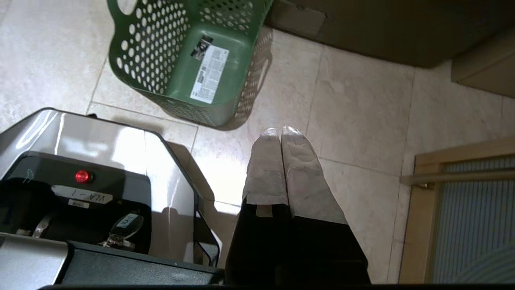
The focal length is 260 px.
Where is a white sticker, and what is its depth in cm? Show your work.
Location: (217, 53)
Opposite edges: (198, 70), (220, 77)
Apparent size = √((220 - 198)² + (77 - 70)²) = 23 px
Actual size ≈ 7.2 cm
Depth = focal length × actual size / apparent size = 260 × 7.2 / 23 = 81.4 cm
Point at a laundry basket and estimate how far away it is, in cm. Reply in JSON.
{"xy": [183, 42], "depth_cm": 81.1}
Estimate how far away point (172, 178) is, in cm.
52.2
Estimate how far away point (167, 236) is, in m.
0.498
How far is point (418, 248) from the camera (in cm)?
73.7
